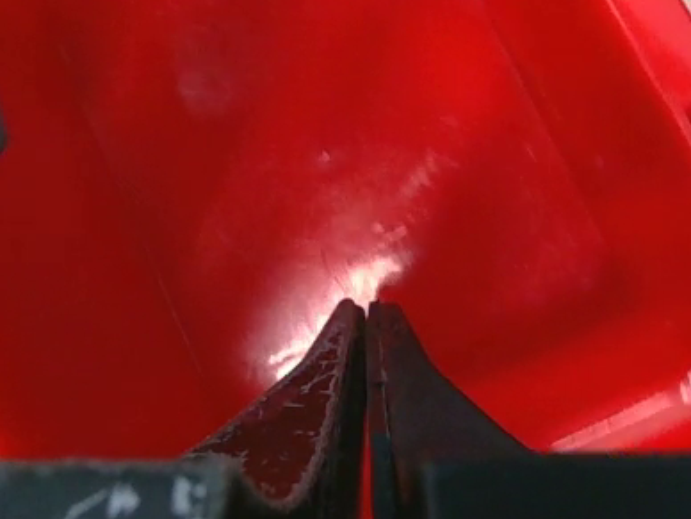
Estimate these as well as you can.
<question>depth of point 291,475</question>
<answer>Roughly 2.9 inches</answer>
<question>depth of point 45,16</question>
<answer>Roughly 7.6 inches</answer>
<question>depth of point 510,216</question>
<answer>Roughly 6.8 inches</answer>
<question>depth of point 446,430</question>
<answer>Roughly 3.4 inches</answer>
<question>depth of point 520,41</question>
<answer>Roughly 6.4 inches</answer>
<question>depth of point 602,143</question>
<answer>Roughly 5.6 inches</answer>
